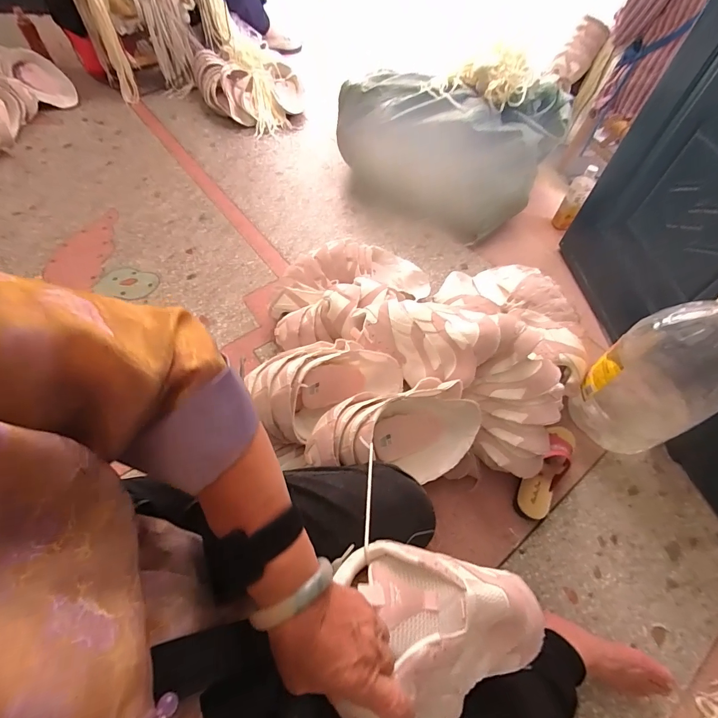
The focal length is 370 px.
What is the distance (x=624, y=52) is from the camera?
115.2 cm

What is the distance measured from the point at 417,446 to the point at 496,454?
0.160 metres

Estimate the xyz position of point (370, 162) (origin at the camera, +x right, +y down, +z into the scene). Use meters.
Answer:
(0.041, -0.691, 1.307)

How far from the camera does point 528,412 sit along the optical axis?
0.668 meters

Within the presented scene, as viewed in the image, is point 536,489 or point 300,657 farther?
point 536,489

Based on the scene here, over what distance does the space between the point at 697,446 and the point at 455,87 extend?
3.776 feet

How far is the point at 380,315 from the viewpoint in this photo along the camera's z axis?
70.6cm

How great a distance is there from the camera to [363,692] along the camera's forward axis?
0.842ft

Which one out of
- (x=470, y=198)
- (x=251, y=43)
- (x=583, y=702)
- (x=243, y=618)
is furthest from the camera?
(x=251, y=43)

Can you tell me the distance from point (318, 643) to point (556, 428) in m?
0.769

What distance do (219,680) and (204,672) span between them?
0.014 meters

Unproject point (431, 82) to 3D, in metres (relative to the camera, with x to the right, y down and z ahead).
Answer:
(0.228, -0.867, 1.158)

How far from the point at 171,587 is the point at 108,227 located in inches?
51.78

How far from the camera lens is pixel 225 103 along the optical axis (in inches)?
60.31

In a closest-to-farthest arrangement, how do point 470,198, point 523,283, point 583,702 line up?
point 583,702, point 523,283, point 470,198

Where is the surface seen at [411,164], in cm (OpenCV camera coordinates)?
(18.2, -67.2, 127.9)

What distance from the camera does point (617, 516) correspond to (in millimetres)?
775

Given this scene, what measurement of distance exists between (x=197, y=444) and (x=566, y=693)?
628 millimetres

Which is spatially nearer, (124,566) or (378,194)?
(124,566)

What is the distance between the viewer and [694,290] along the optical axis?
0.775 metres

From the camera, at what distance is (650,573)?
72.6 centimetres

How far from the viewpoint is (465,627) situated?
36.6 centimetres
